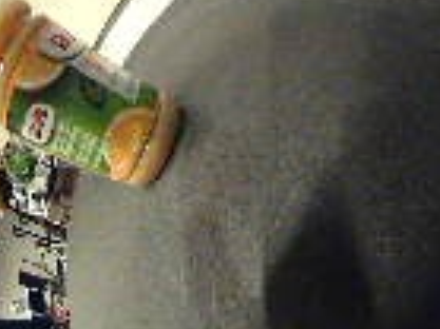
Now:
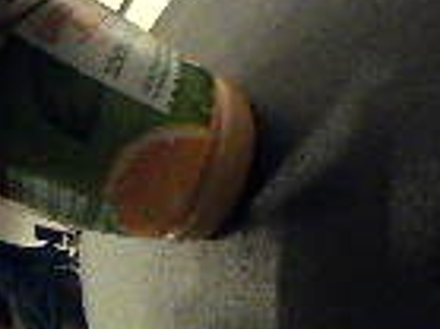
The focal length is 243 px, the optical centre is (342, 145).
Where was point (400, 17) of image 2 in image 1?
[228, 59]
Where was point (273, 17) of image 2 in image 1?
[187, 64]
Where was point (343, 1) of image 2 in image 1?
[214, 53]
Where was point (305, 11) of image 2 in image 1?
[200, 60]
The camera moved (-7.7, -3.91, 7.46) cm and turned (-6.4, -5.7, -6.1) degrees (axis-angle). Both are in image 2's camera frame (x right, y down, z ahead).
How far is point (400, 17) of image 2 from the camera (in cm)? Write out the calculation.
Match in image 1: (228, 59)
Lens distortion: too large to triangulate
Depth ≈ 8.0 cm
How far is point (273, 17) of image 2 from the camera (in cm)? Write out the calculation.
Match in image 1: (187, 64)
Lens distortion: too large to triangulate
Depth ≈ 12.7 cm
